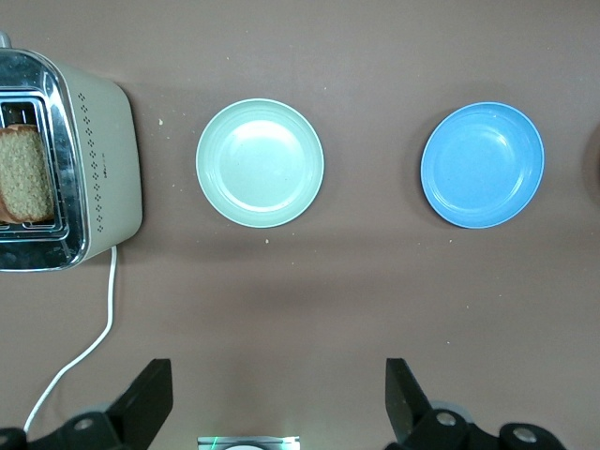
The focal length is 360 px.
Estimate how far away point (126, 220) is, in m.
0.528
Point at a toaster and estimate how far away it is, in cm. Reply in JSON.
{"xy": [104, 159], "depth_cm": 46.5}
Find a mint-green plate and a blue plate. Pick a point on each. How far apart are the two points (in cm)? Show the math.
Mint-green plate: at (260, 162), depth ≈ 58.0 cm
Blue plate: at (483, 166), depth ≈ 58.3 cm
Gap across the image ≈ 35.9 cm
Depth gap = 58.3 − 58.0 = 0.3 cm
Straight-line distance = √(gap across the image² + depth gap²) = √(35.9² + 0.3²) = 35.9 cm
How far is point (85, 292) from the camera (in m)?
0.627
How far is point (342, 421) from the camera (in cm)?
69.4
